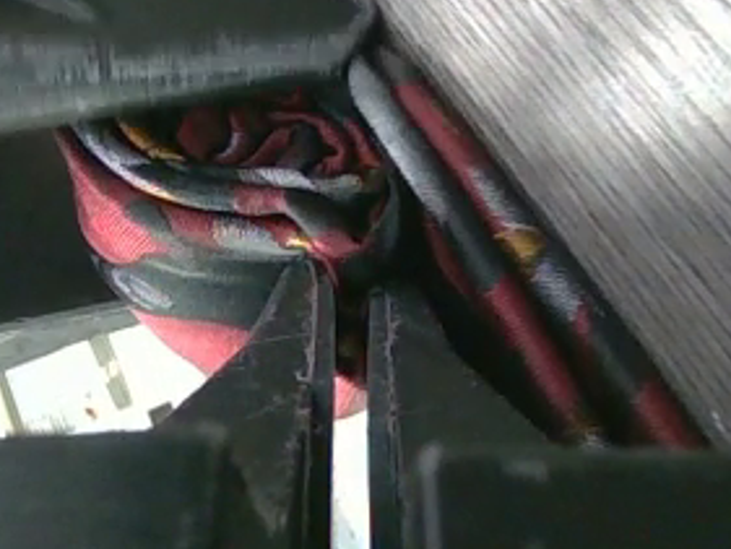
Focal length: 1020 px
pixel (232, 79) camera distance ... 13.4 centimeters.
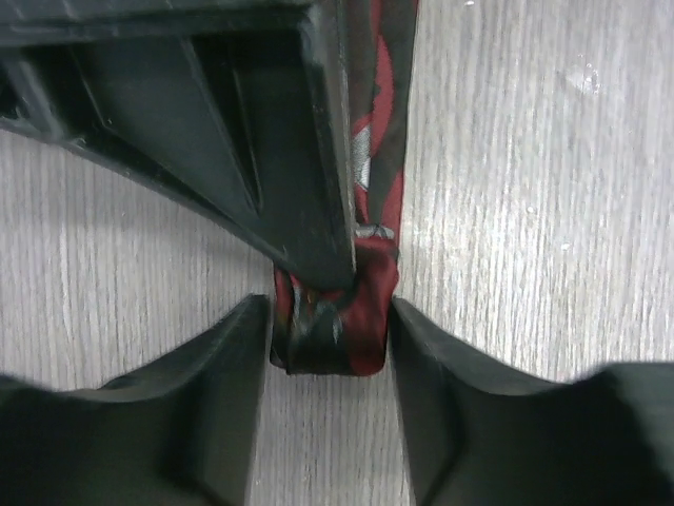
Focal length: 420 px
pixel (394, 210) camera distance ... 14.7 centimeters.
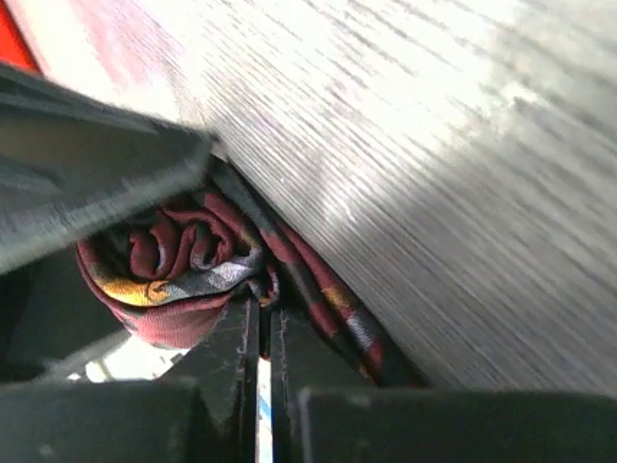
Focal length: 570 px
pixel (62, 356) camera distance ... 17.6 centimeters.
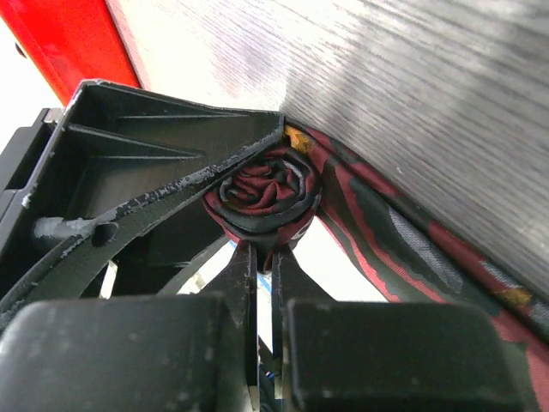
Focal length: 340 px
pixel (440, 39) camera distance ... 7.1 centimeters.
